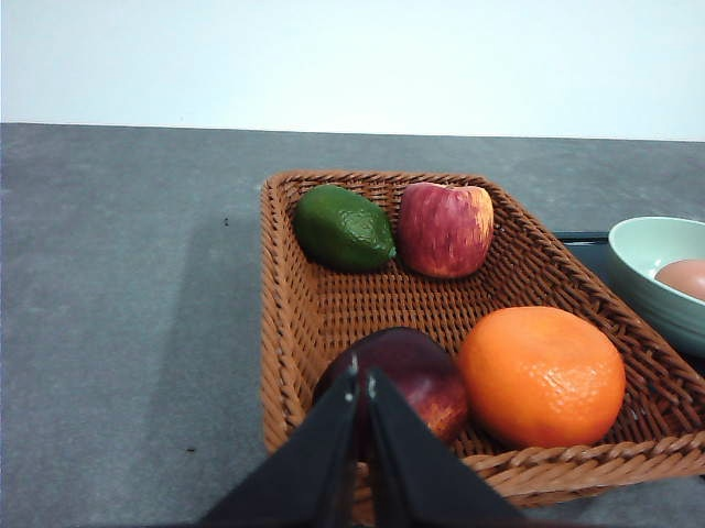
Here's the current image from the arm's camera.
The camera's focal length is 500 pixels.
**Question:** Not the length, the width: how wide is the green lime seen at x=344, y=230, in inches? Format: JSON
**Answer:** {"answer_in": 2.2}

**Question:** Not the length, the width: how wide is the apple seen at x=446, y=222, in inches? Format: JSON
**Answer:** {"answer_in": 2.6}

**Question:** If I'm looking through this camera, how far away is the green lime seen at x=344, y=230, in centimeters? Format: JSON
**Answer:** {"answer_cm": 35.2}

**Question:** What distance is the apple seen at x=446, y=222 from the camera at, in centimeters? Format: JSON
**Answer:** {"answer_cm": 34.2}

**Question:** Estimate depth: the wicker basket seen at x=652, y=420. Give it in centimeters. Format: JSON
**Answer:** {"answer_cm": 23.2}

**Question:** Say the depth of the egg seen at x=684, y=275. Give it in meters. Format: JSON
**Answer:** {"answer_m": 0.371}

